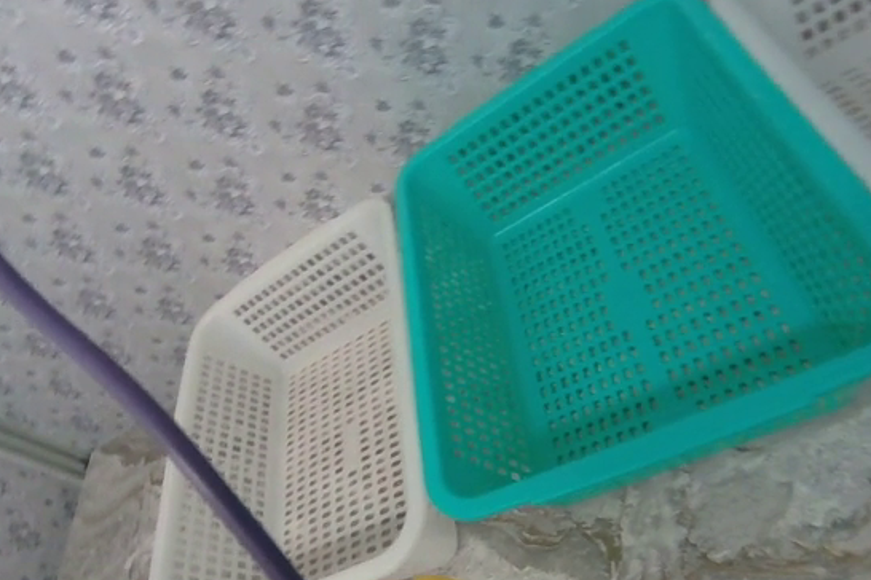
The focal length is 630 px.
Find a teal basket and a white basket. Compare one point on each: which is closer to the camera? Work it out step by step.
Teal basket: pixel (653, 276), depth ≈ 46.1 cm
White basket: pixel (295, 399), depth ≈ 65.8 cm
Depths: 46.1 < 65.8
Answer: teal basket
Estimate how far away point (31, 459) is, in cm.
89.9
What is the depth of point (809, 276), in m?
0.36
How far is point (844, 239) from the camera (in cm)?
30.4
